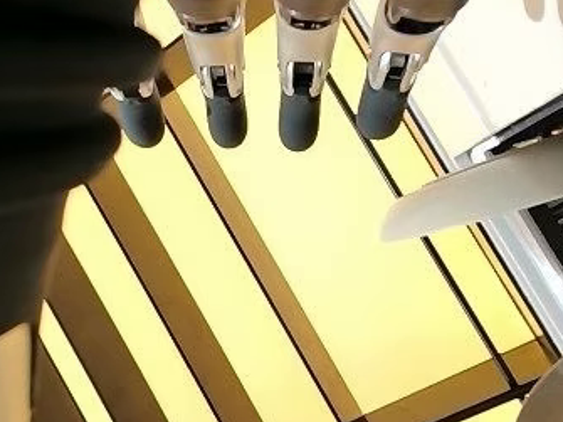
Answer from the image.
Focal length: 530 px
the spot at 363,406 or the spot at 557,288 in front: the spot at 557,288
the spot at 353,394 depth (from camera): 93.3 cm
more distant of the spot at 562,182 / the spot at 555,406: the spot at 555,406
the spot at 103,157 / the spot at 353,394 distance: 94.5 cm
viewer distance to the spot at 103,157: 6.1 cm
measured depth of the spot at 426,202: 28.6 cm
